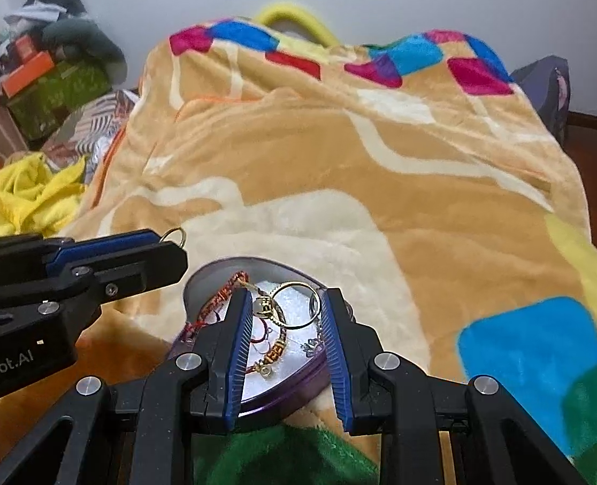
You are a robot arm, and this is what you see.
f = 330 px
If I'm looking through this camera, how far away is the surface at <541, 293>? The depth is 16.8 centimeters.
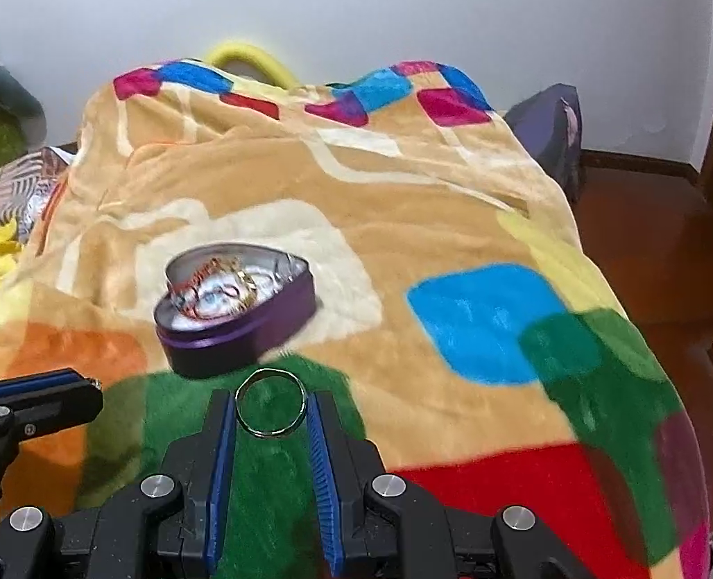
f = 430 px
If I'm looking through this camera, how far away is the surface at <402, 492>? The depth is 7.9 centimeters.
